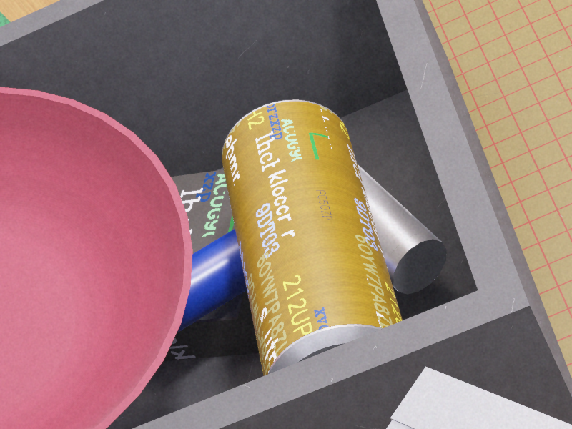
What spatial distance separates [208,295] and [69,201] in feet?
0.230

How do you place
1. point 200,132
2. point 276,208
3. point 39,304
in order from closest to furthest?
point 276,208
point 39,304
point 200,132

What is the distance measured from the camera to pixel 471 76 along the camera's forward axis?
2.475 feet

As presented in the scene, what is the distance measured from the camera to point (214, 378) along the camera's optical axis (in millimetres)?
691

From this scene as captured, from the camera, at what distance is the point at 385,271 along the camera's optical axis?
58.5 cm

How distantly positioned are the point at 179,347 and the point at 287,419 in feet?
0.598

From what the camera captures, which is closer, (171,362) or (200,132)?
(171,362)

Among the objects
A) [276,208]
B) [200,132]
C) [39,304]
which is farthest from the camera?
[200,132]

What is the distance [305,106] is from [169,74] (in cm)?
11.3

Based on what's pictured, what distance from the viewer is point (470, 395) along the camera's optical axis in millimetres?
405

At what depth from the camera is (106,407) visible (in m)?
0.595

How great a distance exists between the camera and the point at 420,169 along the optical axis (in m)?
0.724

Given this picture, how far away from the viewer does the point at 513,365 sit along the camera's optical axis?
1.711 feet

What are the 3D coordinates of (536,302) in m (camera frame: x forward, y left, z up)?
(0.579, -0.091, -0.032)

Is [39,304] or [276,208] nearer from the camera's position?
[276,208]

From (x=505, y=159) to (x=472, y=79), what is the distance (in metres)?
0.057

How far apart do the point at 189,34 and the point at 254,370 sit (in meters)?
0.153

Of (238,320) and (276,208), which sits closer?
(276,208)

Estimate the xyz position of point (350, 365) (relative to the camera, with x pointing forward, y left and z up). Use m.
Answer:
(0.514, -0.021, -0.049)

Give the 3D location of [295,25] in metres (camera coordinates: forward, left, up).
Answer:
(0.722, -0.004, 0.085)

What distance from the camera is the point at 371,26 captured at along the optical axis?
0.730m

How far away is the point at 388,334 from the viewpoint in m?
0.516

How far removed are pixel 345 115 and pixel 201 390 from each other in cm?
15.9
